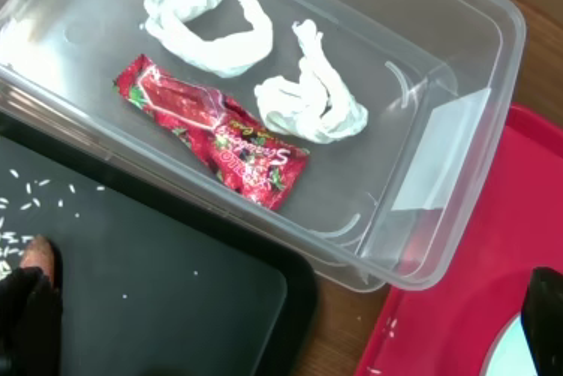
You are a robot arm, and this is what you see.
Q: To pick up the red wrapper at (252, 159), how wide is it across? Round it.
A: I'd estimate 4 cm.
